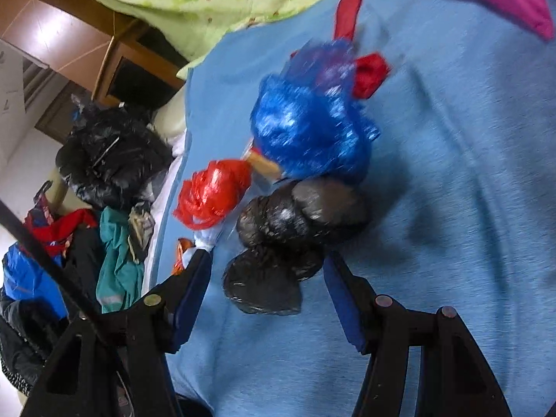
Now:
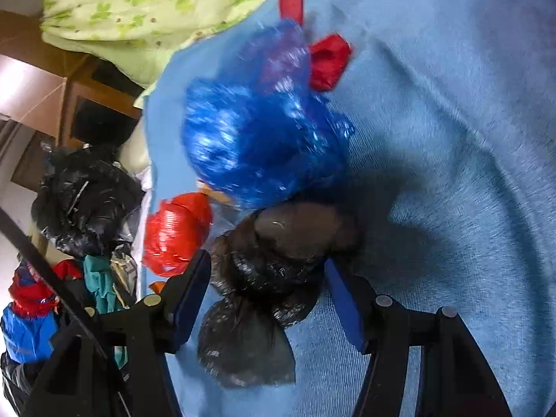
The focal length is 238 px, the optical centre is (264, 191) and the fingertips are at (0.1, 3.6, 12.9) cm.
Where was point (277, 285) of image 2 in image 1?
[297, 244]
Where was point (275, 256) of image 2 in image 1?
[302, 217]
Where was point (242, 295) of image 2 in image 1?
[267, 246]
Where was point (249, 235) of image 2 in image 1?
[285, 197]
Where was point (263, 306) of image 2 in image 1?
[284, 256]
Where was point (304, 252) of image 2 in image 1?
[324, 217]
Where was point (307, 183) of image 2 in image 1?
[337, 167]
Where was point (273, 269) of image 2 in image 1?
[298, 227]
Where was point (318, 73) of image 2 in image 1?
[359, 83]
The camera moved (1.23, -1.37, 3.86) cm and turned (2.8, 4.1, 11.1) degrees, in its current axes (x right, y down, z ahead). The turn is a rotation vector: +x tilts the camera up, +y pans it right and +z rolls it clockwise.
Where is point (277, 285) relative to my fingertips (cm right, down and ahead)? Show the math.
In image 1: (297, 244)
Lens distortion: too large to triangulate
Estimated depth ~ 11.5 cm
Right of the camera ~ 0.7 cm
Down from the camera ~ 4.8 cm
From the fingertips = (right, down, depth) - fingertips = (0.7, 4.8, 11.5) - (0.1, 3.6, 12.9) = (0.6, 1.2, -1.4) cm
If I closed now, would that point be between the fingertips? yes
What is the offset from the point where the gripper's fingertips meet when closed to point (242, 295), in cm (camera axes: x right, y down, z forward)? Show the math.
In image 1: (267, 246)
Lens distortion: too large to triangulate
Estimated depth ~ 12.2 cm
Right of the camera ~ -1.2 cm
Down from the camera ~ 5.7 cm
From the fingertips = (right, down, depth) - fingertips = (-1.2, 5.7, 12.2) - (0.1, 3.6, 12.9) = (-1.3, 2.1, -0.7) cm
If I closed now, would that point be between the fingertips? no
